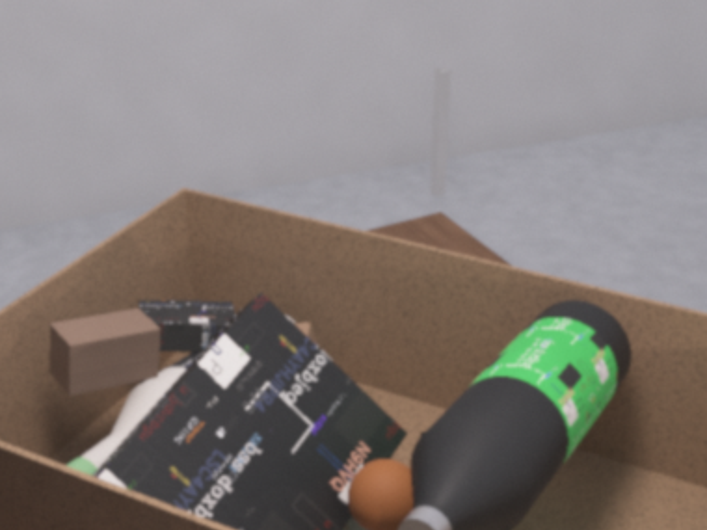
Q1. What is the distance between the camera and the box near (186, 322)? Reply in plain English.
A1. Its depth is about 40.4 inches.

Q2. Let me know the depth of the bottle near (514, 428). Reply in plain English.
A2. About 30.7 inches from the camera.

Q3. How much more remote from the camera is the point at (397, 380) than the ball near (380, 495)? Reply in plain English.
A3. 11.0 inches farther.

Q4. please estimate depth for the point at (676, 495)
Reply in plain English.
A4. I'd say 39.5 inches.

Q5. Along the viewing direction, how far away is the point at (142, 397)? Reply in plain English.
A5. 38.0 inches or so.

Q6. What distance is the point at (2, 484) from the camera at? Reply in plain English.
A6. Around 32.0 inches.

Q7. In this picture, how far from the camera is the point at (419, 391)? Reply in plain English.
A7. It's roughly 44.1 inches from the lens.

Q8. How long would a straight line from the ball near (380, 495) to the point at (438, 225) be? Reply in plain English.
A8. They're about 25.5 inches apart.

